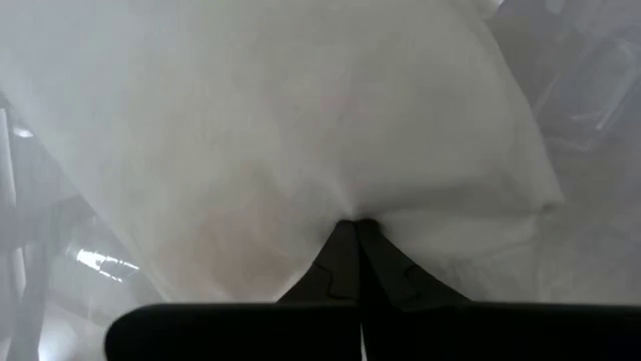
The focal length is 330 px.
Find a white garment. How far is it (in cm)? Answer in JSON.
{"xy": [243, 120], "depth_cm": 10.6}
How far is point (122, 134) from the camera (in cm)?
11.2
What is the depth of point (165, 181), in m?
0.11
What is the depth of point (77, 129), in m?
0.11
